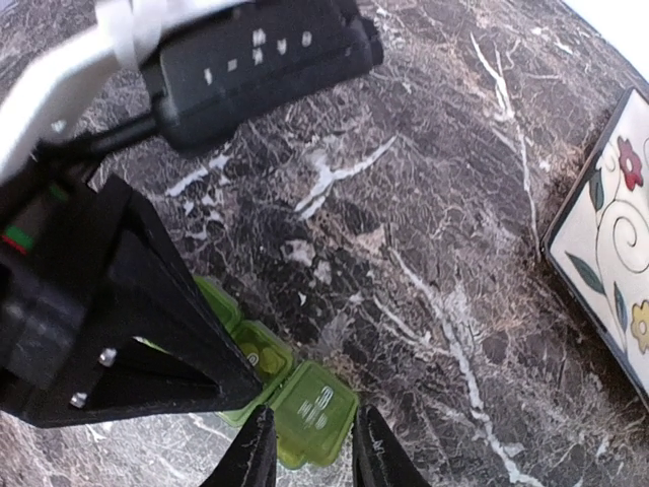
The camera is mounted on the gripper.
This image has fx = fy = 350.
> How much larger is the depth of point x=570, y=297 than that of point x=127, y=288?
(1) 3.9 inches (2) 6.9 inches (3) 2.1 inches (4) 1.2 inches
1
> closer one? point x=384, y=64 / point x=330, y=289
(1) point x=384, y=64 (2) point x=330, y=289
2
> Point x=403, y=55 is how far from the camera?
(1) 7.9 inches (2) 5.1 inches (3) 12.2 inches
1
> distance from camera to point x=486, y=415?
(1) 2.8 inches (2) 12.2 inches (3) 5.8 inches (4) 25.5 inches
3
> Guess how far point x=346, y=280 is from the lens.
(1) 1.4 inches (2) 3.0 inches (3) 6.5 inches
3
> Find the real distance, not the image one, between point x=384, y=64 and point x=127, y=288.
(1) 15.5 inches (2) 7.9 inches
2
